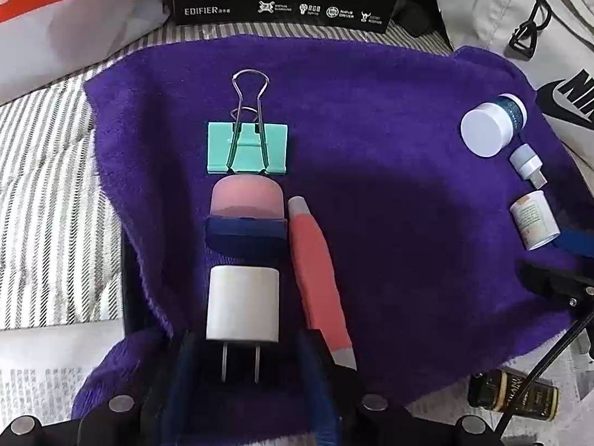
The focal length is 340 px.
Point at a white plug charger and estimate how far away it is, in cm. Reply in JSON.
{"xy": [243, 306], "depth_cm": 12.2}
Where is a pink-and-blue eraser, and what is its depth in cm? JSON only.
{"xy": [247, 213], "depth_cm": 14.4}
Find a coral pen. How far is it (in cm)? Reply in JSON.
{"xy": [318, 279], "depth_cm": 14.2}
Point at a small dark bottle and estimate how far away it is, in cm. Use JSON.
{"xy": [514, 394], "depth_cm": 12.7}
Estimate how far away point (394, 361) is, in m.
0.139
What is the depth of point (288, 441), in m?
0.128
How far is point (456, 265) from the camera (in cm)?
16.3
